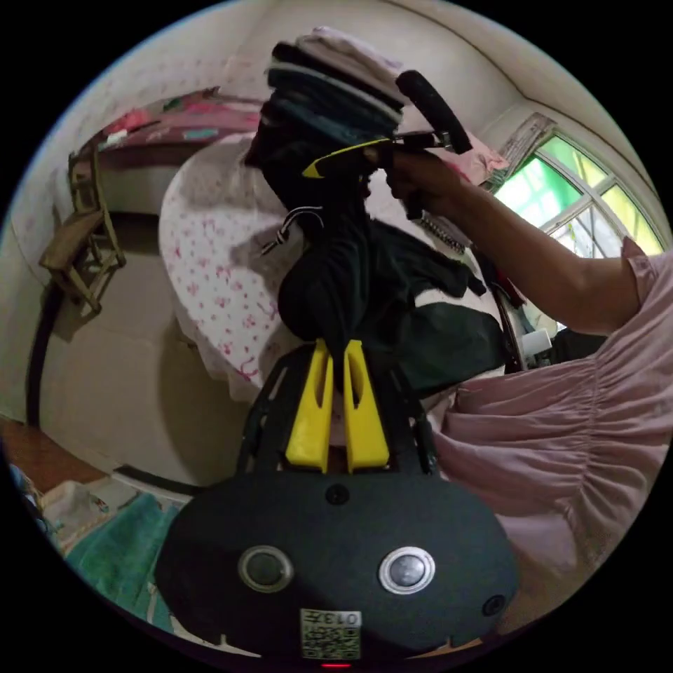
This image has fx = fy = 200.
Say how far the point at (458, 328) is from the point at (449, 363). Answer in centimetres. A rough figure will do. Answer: That's roughly 14cm.
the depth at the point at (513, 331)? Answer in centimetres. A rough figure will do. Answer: It's about 79cm away.
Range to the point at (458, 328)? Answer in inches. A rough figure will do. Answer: About 20in from the camera.
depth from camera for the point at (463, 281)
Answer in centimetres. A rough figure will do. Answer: Maybe 62cm.
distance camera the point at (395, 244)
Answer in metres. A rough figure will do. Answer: It's 0.50m away.
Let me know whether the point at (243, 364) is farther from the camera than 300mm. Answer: no
